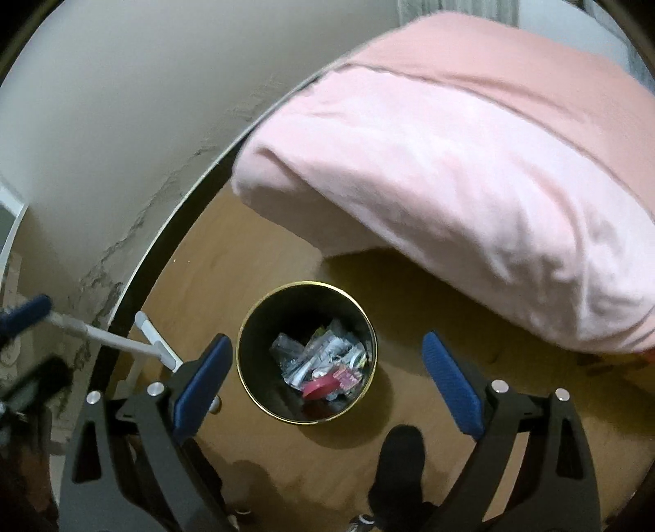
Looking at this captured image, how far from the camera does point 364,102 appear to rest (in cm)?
35.3

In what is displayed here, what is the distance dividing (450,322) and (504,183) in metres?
0.441

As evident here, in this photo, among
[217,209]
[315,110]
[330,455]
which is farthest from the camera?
[217,209]

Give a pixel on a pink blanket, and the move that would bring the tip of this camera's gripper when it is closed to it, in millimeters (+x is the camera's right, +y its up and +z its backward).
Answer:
[471,164], offset (168, 160, -115)

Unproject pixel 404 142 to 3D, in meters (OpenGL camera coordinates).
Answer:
(0.093, 0.154, -0.271)

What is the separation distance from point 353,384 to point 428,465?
1.018ft

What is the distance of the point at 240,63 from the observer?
751mm

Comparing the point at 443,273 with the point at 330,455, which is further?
the point at 330,455

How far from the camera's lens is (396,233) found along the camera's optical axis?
275mm

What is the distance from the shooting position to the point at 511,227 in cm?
21.1

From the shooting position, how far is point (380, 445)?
497mm

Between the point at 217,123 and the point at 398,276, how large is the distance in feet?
2.975

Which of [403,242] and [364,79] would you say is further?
[364,79]

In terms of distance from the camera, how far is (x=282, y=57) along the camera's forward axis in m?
0.901

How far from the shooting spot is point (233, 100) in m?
0.835

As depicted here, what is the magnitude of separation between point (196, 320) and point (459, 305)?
79.8 cm

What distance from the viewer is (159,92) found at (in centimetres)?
55.3

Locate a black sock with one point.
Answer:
[397,463]

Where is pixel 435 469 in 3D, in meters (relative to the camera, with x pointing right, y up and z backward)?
(0.268, -0.504, -0.436)
